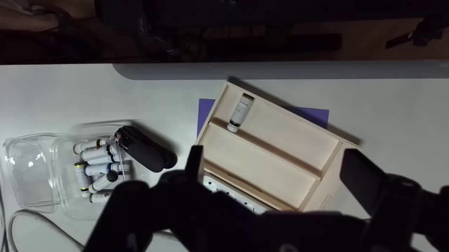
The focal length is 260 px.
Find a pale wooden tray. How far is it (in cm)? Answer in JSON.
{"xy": [276, 159], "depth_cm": 51.5}
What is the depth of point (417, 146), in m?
0.487
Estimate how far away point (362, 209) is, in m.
0.518
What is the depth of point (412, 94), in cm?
47.5
